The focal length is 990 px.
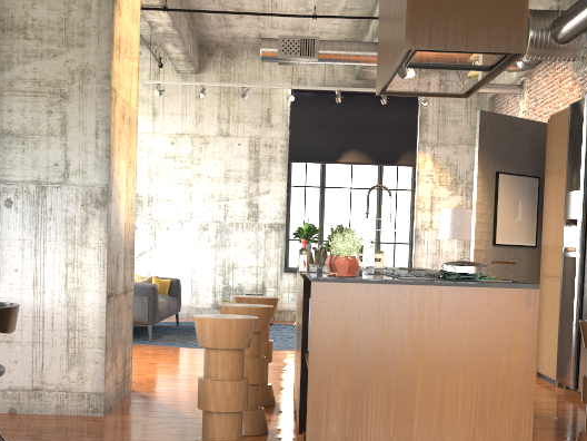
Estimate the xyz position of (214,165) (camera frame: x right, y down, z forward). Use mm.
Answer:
(-1531, -1048, 19160)

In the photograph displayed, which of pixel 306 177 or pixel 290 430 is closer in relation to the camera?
pixel 290 430

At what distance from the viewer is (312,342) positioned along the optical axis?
5325mm

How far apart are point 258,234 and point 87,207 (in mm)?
11229

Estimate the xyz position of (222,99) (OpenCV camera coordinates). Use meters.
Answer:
(-1.35, -2.30, 19.19)

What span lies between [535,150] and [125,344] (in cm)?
624

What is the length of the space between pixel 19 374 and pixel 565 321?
5627 millimetres

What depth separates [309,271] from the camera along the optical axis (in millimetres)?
6674

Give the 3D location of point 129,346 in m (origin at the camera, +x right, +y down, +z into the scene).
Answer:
(-1.54, 1.19, 9.22)

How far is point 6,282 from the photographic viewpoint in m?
7.93

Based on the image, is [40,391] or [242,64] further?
[242,64]

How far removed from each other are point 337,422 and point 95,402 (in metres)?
3.21

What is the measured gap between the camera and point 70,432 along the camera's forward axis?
23.5ft

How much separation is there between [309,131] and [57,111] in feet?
37.6

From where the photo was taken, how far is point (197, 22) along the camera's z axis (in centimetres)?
1755

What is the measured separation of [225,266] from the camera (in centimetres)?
1911

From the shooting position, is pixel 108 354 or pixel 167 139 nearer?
pixel 108 354

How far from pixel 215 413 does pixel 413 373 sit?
1.40 meters

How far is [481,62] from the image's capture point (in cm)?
584

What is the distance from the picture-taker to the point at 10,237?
794 centimetres

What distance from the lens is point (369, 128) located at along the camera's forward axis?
756 inches

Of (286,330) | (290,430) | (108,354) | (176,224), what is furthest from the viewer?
(176,224)

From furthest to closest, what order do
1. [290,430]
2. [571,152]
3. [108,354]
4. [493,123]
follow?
1. [493,123]
2. [571,152]
3. [108,354]
4. [290,430]
